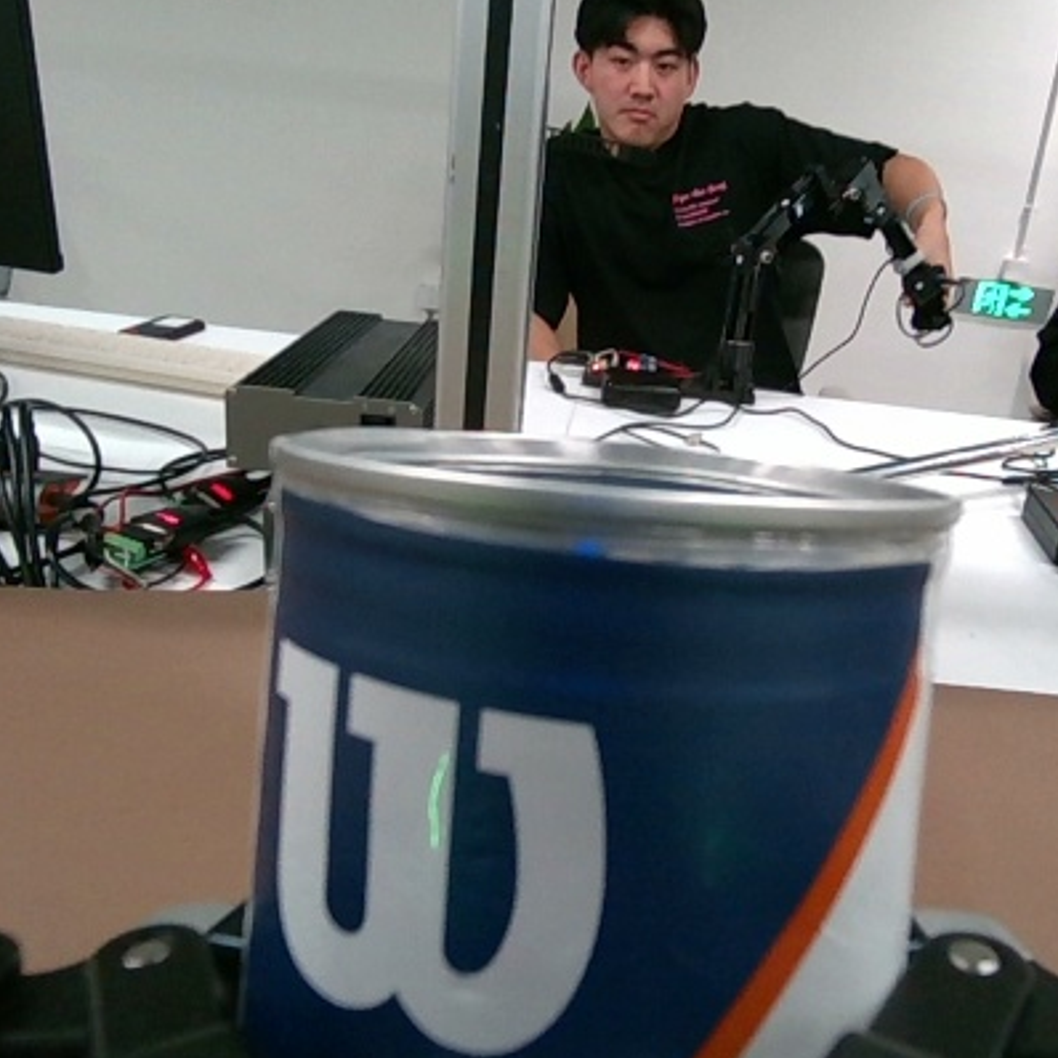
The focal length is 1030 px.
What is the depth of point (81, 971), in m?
0.11
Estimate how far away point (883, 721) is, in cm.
9.4
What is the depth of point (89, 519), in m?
0.64
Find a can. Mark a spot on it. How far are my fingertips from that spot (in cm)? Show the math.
Where the fingertips would meet: at (594, 879), depth ≈ 16.4 cm
Can: at (602, 689), depth ≈ 8.4 cm
Ahead = object depth - fingertip depth = 8.4 - 16.4 = -8.0 cm
Right of the fingertips ≈ 0.6 cm
Down from the fingertips ≈ -4.6 cm
Total distance = √(ahead² + right² + down²) = √((-8.0)² + 0.6² + (-4.6)²) = 9.2 cm
